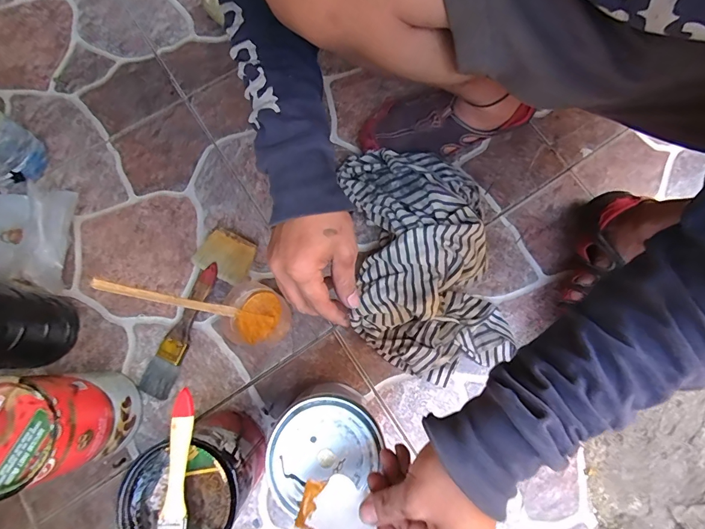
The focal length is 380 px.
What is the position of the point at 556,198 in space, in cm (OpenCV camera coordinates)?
(28.7, -9.2, 53.7)

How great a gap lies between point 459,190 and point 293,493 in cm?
38.2

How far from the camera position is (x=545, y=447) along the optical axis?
0.741 ft

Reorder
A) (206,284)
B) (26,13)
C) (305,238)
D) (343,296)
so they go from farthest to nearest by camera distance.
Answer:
(26,13) → (206,284) → (343,296) → (305,238)

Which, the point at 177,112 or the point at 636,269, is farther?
the point at 177,112

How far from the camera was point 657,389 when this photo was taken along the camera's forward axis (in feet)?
0.729

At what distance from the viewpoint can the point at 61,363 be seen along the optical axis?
473 millimetres

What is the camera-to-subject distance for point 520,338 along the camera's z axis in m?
0.495

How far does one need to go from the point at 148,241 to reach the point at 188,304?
20.3 cm

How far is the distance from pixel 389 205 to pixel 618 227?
272 millimetres

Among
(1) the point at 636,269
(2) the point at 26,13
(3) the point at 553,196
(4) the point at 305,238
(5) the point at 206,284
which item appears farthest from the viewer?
(2) the point at 26,13

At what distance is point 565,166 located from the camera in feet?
1.806

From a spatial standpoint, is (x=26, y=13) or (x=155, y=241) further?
(x=26, y=13)

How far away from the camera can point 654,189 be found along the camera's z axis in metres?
0.548

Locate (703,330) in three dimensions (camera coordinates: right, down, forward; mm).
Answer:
(198, 37, 215)

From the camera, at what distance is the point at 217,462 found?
1.067ft

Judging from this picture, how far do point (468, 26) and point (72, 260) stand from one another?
1.739 ft

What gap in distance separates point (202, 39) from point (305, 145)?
435 mm

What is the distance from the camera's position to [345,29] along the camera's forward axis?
9.74 inches

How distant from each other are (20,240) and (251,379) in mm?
337

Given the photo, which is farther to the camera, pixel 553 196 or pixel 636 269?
pixel 553 196

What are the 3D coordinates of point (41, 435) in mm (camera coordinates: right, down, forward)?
(-275, 151, 338)

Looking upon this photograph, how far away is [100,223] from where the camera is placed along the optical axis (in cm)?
52.1
